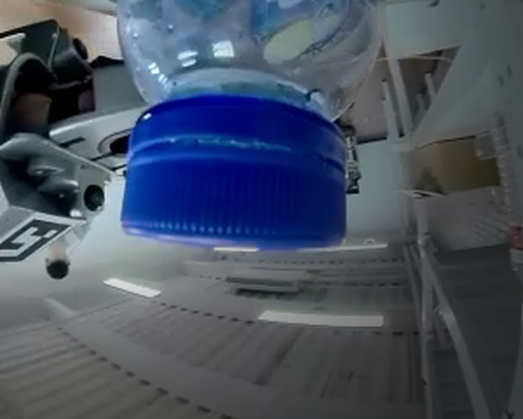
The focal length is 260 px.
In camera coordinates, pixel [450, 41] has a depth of 77.1 cm.
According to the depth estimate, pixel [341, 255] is 551.7 cm from the camera.
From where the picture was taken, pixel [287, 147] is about 6.3 cm away.
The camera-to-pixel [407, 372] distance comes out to 229.3 cm.
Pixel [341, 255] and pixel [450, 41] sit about 509.0 cm from each other.
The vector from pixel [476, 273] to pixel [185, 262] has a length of 569.6 cm.
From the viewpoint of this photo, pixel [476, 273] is 67.1 cm away.
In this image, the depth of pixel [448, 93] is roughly 30.4 cm.
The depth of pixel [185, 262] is 579.9 cm.
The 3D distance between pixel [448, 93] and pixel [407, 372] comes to 288.8 cm.
